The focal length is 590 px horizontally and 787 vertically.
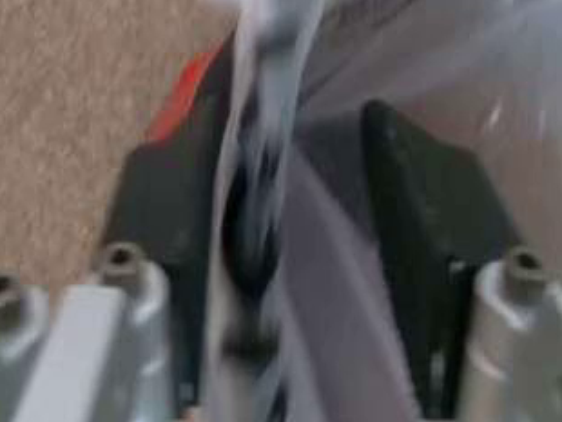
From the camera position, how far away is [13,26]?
326 mm

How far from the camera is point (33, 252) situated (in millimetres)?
330

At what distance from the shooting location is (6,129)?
1.061 ft

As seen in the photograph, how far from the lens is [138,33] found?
0.362 meters

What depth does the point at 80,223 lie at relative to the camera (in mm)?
343

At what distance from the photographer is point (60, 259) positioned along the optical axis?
338 millimetres

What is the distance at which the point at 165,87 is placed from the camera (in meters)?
0.369
